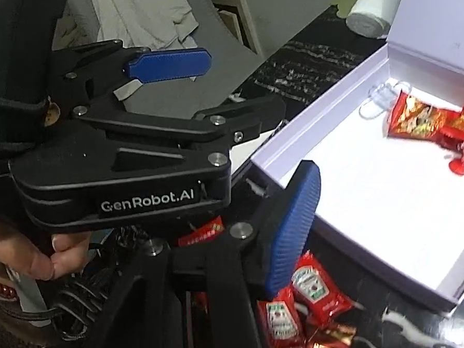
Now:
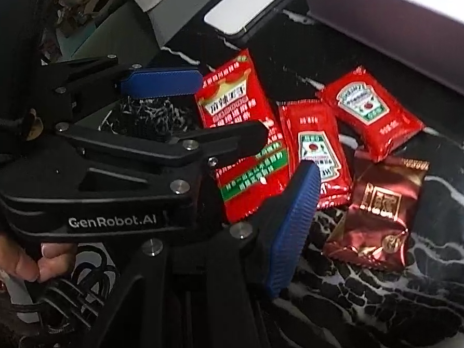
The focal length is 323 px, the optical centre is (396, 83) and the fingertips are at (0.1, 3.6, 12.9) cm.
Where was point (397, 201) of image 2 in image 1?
out of view
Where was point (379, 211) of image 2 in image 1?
out of view
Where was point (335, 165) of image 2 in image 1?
[293, 326]
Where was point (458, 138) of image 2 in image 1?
[378, 312]
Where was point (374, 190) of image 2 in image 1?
out of view
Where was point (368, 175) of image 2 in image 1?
[315, 337]
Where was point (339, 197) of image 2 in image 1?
[296, 347]
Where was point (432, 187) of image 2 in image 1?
[358, 345]
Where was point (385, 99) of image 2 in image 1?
[326, 283]
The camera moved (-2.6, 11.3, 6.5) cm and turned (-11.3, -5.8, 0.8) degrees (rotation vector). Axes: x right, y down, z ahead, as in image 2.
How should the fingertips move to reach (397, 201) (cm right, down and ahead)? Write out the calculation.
Same point in image 1: out of view, so can't triangulate
Depth ~ 15.7 cm
Right of the camera ~ 0.1 cm
Down from the camera ~ 6.0 cm
From the fingertips = (right, down, depth) - fingertips = (0.1, 6.0, 15.7) - (0.1, 3.6, 12.9) = (0.0, 2.4, 2.8) cm
Between the fingers? no
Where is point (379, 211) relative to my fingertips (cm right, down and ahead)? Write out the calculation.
Same point in image 1: out of view, so can't triangulate
Depth ~ 15.3 cm
Right of the camera ~ -0.9 cm
Down from the camera ~ 6.4 cm
From the fingertips = (right, down, depth) - fingertips = (-0.9, 6.4, 15.3) - (0.1, 3.6, 12.9) = (-1.0, 2.8, 2.4) cm
Between the fingers? no
